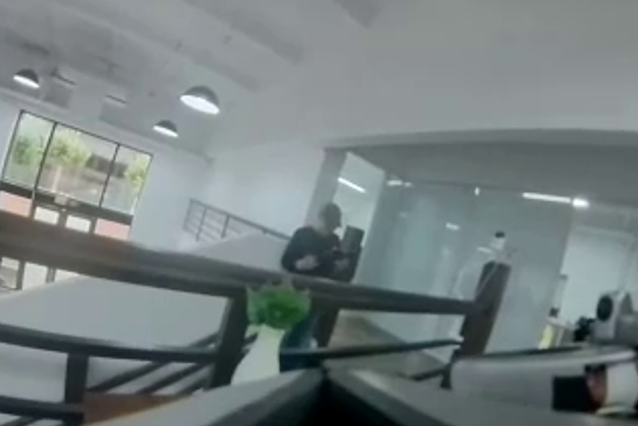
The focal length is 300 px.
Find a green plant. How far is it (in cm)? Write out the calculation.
Location: (272, 307)
Opposite edges: (248, 308), (310, 308)
Span in pixels = 310 - 248 = 62 px
Real span ~ 13.2 cm
Distance = focal length * real span / span in pixels = 300 * 13.2 / 62 = 63.9 cm
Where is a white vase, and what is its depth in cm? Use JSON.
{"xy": [260, 364], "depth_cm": 62.1}
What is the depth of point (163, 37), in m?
4.43
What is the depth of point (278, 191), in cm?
456.2
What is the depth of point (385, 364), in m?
3.32
